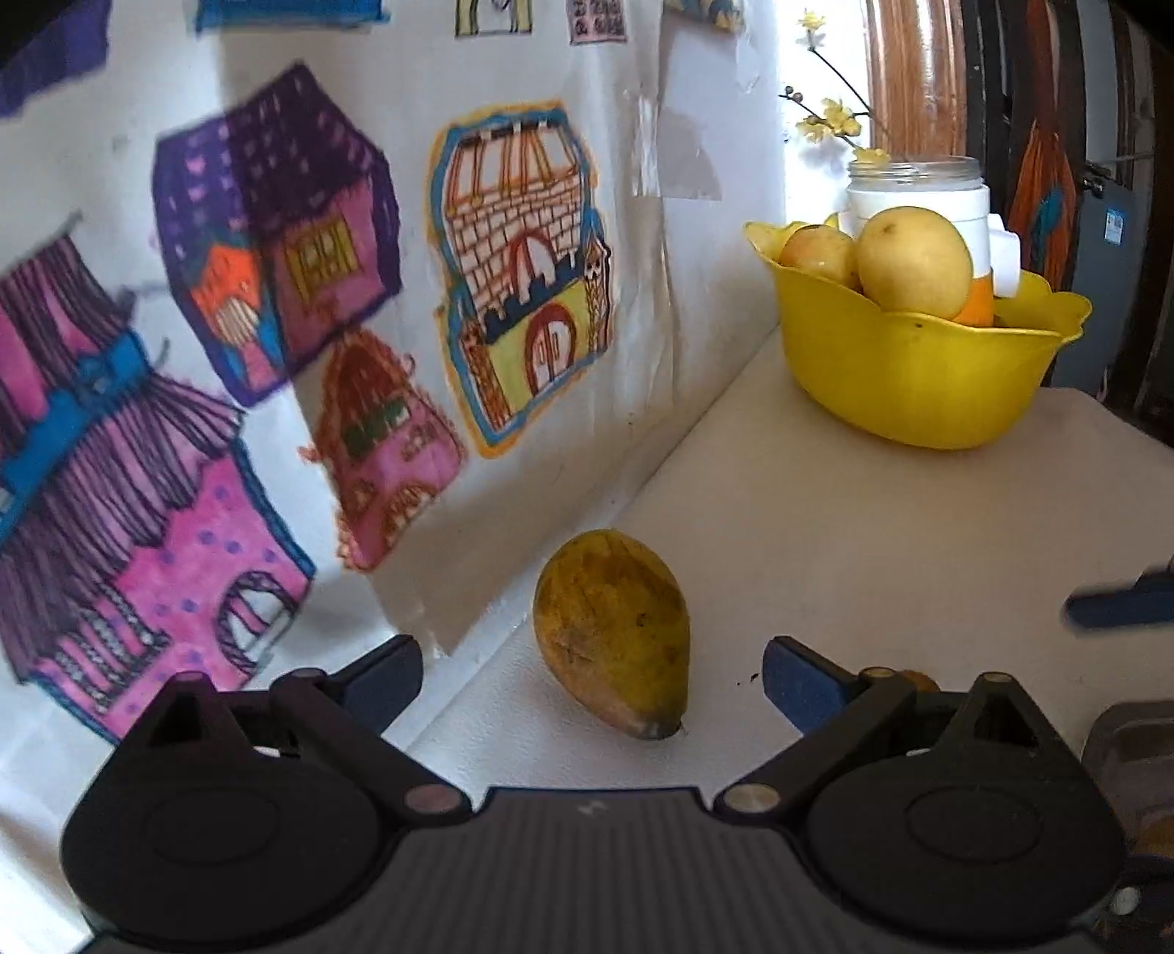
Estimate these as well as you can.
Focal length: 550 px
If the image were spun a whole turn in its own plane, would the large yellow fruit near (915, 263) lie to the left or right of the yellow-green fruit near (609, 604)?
Right.
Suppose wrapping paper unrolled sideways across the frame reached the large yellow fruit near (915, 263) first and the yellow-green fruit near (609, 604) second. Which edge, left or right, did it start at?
Right.
